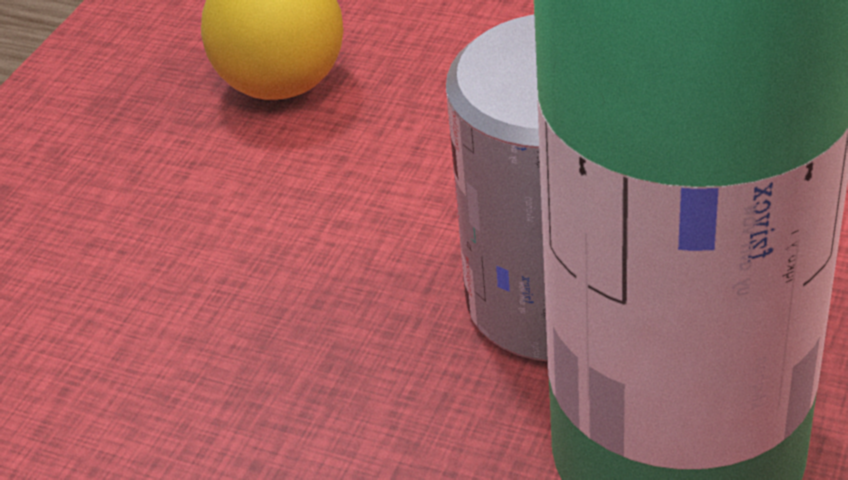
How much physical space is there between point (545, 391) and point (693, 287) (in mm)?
144

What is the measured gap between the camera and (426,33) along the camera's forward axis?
2.328ft

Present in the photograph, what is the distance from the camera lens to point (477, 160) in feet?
1.612

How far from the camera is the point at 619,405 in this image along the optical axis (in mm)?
445

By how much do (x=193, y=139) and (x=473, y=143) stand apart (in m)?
0.214

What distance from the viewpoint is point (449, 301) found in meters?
0.574

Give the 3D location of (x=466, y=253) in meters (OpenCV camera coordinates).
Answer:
(0.015, 0.005, 0.535)

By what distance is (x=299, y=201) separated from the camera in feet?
2.053

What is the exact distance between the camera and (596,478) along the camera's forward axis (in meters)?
0.478

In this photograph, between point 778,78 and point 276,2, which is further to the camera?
point 276,2

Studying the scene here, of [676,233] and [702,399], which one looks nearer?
[676,233]

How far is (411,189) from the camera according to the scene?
62.5 cm

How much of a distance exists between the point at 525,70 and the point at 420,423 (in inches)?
5.22

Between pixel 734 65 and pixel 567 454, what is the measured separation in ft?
0.590

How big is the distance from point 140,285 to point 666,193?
28.0 centimetres

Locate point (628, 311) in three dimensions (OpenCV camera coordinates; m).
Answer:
(0.058, 0.020, 0.416)

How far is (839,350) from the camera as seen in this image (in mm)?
538

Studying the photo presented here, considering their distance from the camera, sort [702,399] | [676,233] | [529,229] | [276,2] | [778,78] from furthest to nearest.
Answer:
[276,2] → [529,229] → [702,399] → [676,233] → [778,78]

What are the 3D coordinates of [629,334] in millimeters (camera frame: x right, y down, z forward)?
(59, 27, 422)

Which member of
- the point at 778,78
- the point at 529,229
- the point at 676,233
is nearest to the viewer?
the point at 778,78

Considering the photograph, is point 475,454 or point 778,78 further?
point 475,454

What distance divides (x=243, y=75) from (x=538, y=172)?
8.28 inches

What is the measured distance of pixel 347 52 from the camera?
704 millimetres
